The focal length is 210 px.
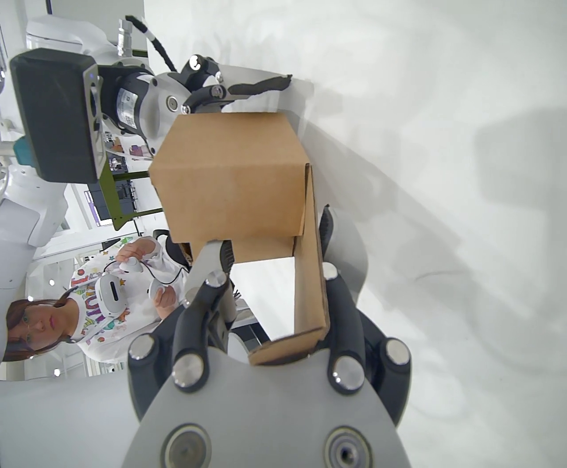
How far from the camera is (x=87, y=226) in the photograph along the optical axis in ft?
16.00

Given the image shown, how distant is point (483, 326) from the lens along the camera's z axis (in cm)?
11.1

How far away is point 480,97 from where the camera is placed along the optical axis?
8.7 cm

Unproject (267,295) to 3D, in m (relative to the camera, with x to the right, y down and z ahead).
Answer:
(-0.014, 0.110, 0.334)

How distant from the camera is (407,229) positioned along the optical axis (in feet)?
0.43

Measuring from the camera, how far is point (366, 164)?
143 millimetres

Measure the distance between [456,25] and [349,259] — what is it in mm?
121

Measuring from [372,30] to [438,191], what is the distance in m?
0.10

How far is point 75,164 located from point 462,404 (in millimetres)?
297

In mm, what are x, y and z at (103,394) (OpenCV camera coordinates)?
(-289, 283, 326)

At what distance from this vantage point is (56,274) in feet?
14.29

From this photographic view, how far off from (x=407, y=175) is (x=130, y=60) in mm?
250

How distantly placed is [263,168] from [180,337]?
7.5cm

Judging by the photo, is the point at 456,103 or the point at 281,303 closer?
the point at 456,103

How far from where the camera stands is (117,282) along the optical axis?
2.515ft

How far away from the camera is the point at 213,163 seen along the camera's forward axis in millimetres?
97

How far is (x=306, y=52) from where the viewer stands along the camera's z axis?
15.2 cm

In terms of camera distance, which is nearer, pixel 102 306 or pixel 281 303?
pixel 281 303

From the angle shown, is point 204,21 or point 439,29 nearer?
point 439,29

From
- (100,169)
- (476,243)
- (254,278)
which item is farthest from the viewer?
(254,278)

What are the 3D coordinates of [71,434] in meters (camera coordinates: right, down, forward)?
(-0.296, 0.302, 0.261)

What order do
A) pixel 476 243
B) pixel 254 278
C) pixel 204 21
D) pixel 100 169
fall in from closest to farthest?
pixel 476 243, pixel 100 169, pixel 204 21, pixel 254 278

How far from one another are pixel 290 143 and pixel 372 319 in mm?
161
